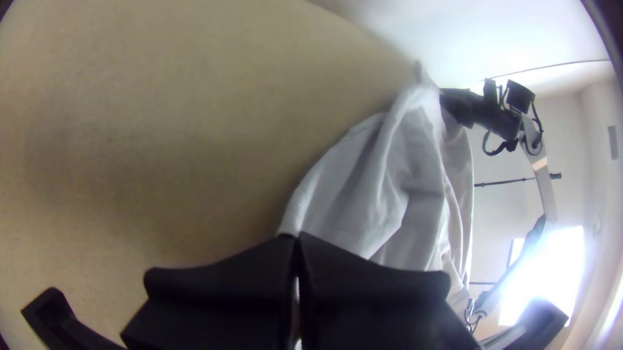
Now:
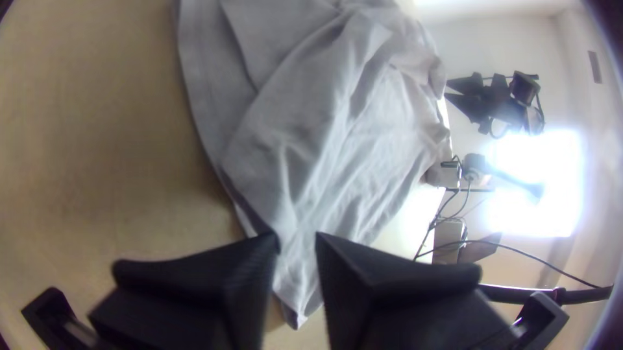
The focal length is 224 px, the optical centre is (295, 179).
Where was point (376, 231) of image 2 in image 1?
out of view
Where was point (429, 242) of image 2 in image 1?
out of view
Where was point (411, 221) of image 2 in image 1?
out of view
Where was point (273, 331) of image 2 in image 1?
out of view
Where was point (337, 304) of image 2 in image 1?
on the gripper
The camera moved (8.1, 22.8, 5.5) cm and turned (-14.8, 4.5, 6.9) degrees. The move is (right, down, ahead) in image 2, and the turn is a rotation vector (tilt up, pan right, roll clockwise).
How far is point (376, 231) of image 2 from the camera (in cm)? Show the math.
In image 1: out of view, so can't triangulate
Estimated depth ≈ 27.1 cm
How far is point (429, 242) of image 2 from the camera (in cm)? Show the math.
In image 1: out of view, so can't triangulate
Estimated depth ≈ 49.8 cm
